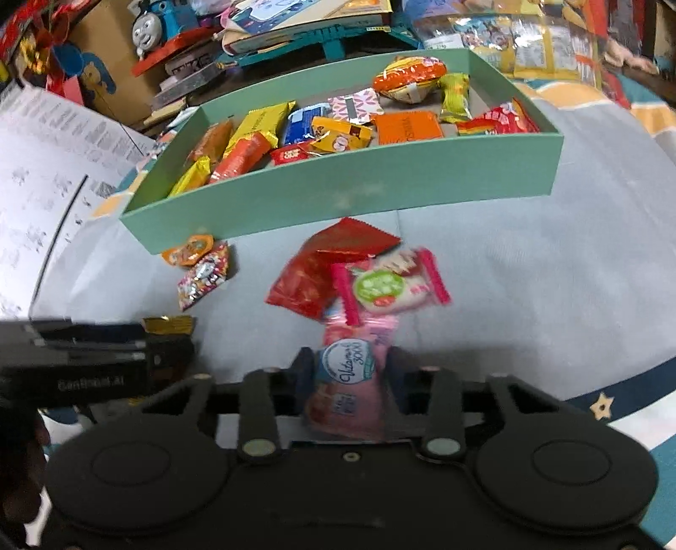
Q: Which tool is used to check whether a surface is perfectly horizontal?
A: A spirit level
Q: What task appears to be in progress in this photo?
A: Picking up wrapped snacks
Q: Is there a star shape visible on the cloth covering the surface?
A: Yes, a star appears on the dark band of the cloth.
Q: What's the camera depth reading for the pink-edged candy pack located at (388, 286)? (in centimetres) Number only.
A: 18.5
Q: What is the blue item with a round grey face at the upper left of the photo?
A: A toy train
